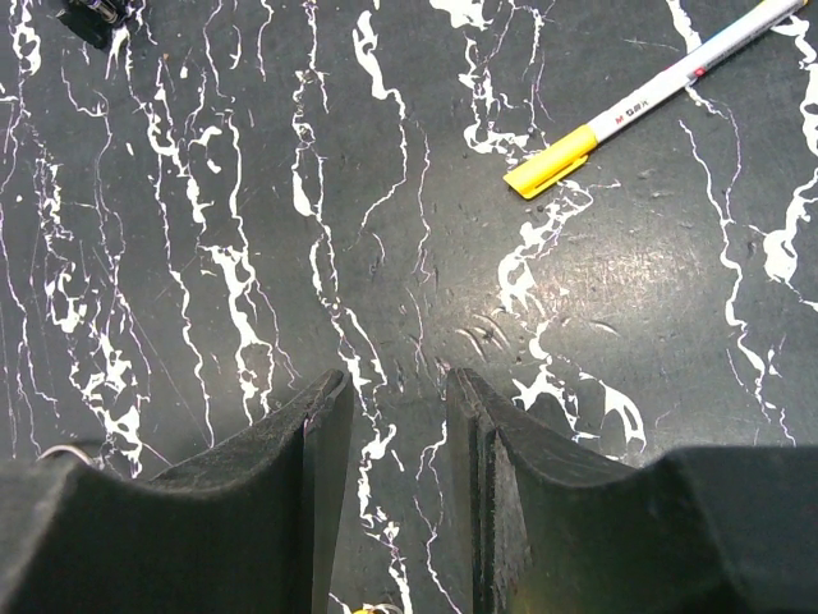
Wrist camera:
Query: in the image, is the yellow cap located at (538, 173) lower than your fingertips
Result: no
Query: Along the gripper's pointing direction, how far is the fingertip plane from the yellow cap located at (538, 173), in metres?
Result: 0.108
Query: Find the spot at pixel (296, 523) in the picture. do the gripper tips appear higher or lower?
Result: higher
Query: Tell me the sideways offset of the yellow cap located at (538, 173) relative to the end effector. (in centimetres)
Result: 6.8 to the right
